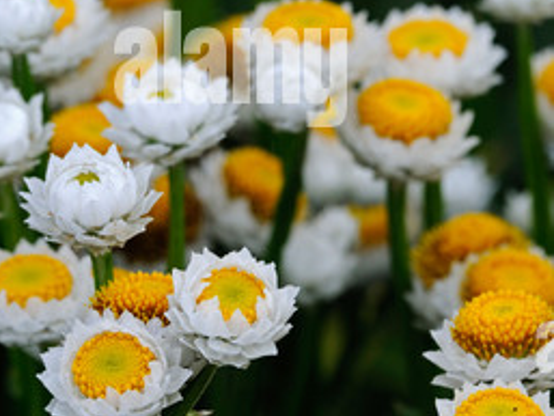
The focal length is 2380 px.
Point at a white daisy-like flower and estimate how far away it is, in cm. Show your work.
Pixel: (113, 373)
Edges: (44, 384), (179, 361)
Size in the image = √((179 − 44)² + (384 − 361)²) = 137 px
Physical size ≈ 1.7 cm
Depth = focal length × physical size / size in the image = 2380 × 1.7 / 137 = 29.5 cm
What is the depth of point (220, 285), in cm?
29.7
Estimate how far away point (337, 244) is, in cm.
38.5
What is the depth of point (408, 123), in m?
0.35
